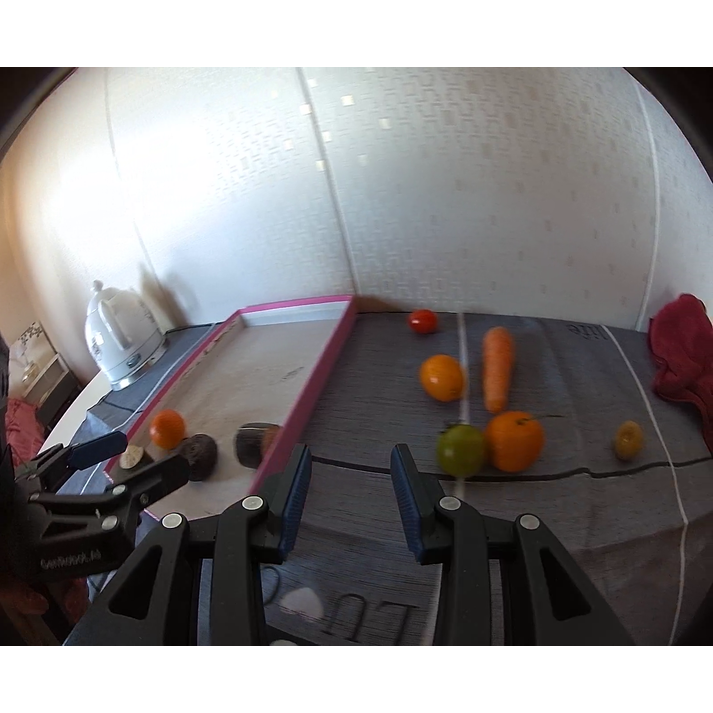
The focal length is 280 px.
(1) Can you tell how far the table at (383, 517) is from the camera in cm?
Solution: 15.0 cm
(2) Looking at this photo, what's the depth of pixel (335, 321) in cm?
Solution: 33.7 cm
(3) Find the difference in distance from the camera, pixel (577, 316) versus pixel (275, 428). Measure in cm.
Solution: 5.5 cm
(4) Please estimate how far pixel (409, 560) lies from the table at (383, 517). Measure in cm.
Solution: 3.2 cm
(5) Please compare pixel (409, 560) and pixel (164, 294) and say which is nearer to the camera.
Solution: Pixel (409, 560)
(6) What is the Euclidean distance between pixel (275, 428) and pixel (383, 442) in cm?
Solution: 7.7 cm
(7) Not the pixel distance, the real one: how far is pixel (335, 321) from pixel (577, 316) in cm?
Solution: 30.6 cm
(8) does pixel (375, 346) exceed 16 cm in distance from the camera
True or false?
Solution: True
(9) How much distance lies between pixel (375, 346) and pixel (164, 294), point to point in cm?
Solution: 44.1 cm
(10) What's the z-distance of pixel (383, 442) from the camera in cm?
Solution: 19.2 cm
